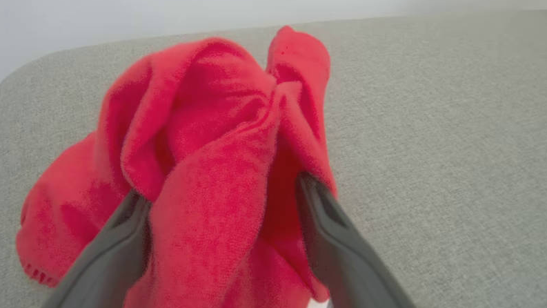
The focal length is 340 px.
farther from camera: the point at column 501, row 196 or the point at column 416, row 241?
The point at column 501, row 196.

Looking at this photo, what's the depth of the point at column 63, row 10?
20 in.

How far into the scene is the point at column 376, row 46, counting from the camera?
14 in.

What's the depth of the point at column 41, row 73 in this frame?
12 in.

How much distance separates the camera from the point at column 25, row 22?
20 in.

